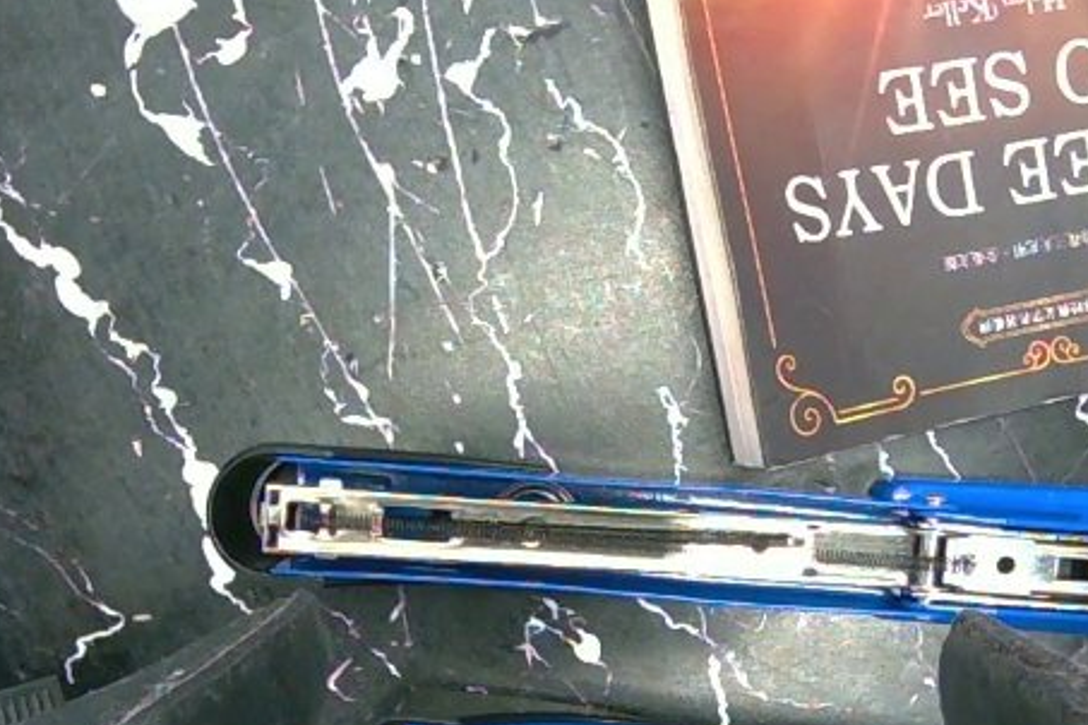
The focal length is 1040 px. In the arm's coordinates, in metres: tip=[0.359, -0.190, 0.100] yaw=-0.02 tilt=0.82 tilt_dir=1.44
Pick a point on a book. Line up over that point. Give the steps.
Book: at (995, 145)
Spot straight below the gripper: (592, 568)
Offset right in the image: about 0.086 m
Offset up in the image: about 0.090 m
Image right, in the arm's axes = (cos(yaw), sin(yaw)) = (cos(-0.02), sin(-0.02)) = (1.000, -0.020)
Image up, in the arm's axes = (-sin(yaw), cos(yaw)) = (0.020, 1.000)
Move = offset right * image right + offset up * image up = 0.086 * (1.000, -0.020) + 0.090 * (0.020, 1.000) = (0.088, 0.088) m
Goal = tip + move = (0.359, -0.190) + (0.088, 0.088) = (0.447, -0.102) m
Distance to move = sqrt(0.088^2 + 0.088^2) = 0.124 m
Lined up already (within 0.02 m)? 0.124 >= 0.02, so no
